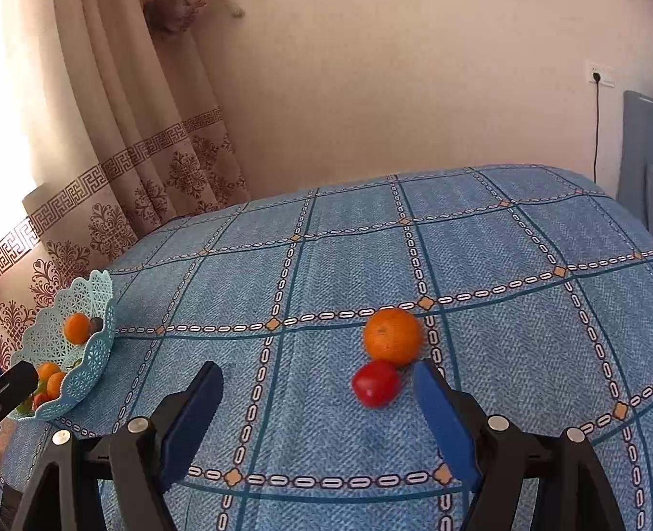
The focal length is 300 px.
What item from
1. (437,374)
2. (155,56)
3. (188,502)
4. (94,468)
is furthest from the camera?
(155,56)

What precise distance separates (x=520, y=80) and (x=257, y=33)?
0.927m

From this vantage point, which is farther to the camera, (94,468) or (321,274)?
(321,274)

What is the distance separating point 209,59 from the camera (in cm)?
81.6

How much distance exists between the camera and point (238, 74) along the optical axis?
857mm

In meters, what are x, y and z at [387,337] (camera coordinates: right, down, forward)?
(0.037, 0.043, 0.173)

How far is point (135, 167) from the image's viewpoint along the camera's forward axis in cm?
54.7

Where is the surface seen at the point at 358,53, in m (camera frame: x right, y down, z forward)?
(0.108, -0.702, 0.797)

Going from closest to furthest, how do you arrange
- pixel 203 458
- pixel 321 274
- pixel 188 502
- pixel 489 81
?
pixel 188 502 → pixel 203 458 → pixel 321 274 → pixel 489 81

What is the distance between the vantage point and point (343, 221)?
0.357 meters

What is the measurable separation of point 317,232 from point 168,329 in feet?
0.647

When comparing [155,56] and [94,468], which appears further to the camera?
[155,56]

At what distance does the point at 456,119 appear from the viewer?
2.892 feet

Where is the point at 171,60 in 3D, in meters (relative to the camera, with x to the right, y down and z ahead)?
(-0.519, -0.714, 0.733)

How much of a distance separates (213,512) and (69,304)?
344 mm

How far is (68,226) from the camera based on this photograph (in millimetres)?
437

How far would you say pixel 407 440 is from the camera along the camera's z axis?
144 mm

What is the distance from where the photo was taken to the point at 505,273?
21.8 centimetres

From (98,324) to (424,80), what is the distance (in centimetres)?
106.5

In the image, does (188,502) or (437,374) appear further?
(188,502)

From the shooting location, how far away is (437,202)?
345mm

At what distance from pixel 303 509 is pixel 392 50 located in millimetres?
1095

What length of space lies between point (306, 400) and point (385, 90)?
0.987 m
